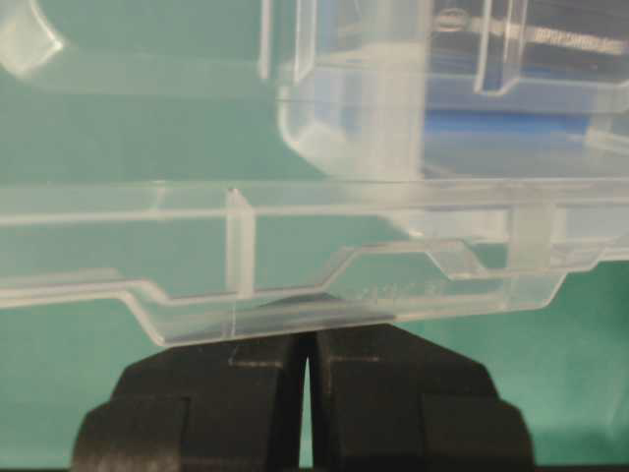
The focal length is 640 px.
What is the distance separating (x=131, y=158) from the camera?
0.32 m

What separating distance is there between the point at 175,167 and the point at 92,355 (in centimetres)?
11.0

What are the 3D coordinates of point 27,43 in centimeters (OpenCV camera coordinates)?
(-13.2, -9.4, 29.7)

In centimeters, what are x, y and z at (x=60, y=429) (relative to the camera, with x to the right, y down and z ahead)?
(-13.5, 9.9, 34.5)

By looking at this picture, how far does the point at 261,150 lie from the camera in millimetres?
332

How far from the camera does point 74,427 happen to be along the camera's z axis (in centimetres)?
34.6

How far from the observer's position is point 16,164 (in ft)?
1.02

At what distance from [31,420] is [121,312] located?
0.08m

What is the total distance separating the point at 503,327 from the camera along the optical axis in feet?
1.30

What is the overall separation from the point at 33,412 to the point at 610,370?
35.4cm

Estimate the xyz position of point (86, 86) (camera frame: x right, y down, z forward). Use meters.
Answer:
(-0.108, -0.077, 0.308)

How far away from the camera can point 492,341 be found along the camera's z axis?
396 millimetres

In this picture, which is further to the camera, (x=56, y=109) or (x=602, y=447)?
(x=602, y=447)

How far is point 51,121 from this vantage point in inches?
12.22

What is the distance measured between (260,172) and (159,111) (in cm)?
5.9

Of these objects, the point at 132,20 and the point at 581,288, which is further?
the point at 581,288

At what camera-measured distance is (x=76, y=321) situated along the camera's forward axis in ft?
1.10

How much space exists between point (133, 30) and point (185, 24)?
0.03 metres

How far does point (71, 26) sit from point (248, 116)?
0.09 m

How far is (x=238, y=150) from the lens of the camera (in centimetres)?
33.0
